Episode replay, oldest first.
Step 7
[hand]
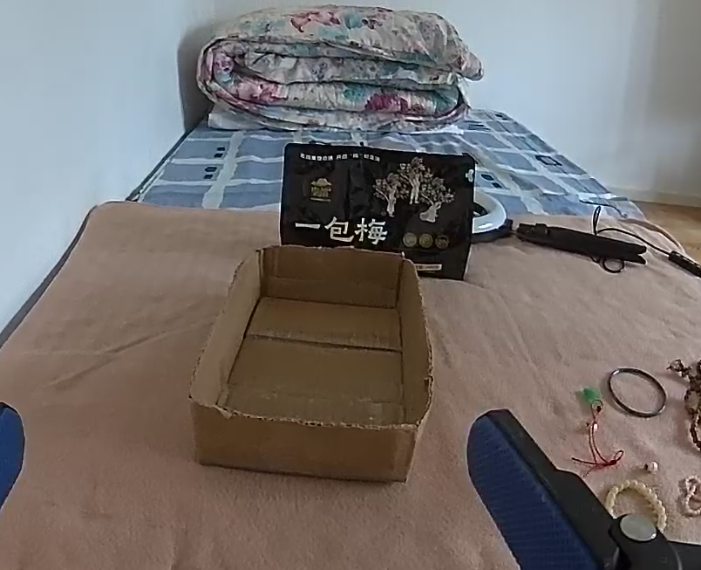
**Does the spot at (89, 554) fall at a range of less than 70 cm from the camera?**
yep

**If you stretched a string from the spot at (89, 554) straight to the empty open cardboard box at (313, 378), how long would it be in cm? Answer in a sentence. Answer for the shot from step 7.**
The distance of the spot at (89, 554) from the empty open cardboard box at (313, 378) is about 24.6 cm.

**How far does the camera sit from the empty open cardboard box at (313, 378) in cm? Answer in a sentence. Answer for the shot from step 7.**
The empty open cardboard box at (313, 378) is at a depth of 47.9 cm.

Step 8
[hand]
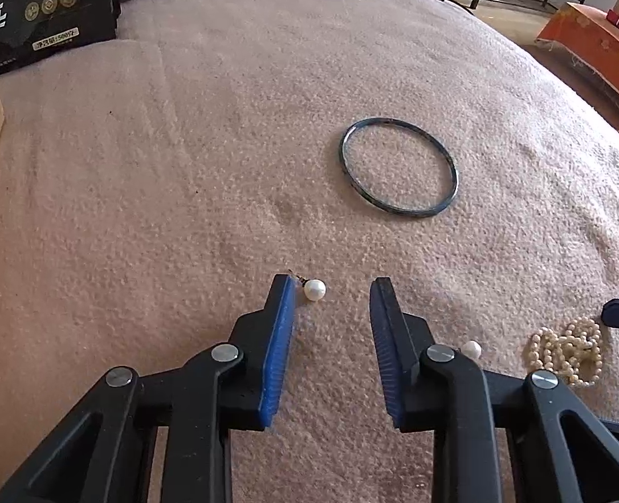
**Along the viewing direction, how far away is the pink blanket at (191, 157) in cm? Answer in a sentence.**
The distance from the camera to the pink blanket at (191, 157) is 17.2 cm.

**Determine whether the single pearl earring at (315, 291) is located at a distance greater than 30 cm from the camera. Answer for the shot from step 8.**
nope

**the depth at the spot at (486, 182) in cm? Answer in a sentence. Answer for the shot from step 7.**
Along the camera's viewing axis, the spot at (486, 182) is 109.0 cm out.

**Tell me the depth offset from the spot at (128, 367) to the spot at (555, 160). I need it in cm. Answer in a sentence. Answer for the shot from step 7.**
The spot at (555, 160) sits deeper in the scene than the spot at (128, 367), by 84.4 cm.

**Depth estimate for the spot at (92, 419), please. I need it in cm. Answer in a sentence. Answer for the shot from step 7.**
The distance from the camera to the spot at (92, 419) is 40.5 cm.

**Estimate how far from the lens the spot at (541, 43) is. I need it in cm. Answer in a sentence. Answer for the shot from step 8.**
The camera is separated from the spot at (541, 43) by 117.0 cm.

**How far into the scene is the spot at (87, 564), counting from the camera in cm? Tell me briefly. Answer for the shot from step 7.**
The scene depth at the spot at (87, 564) is 28.9 cm.

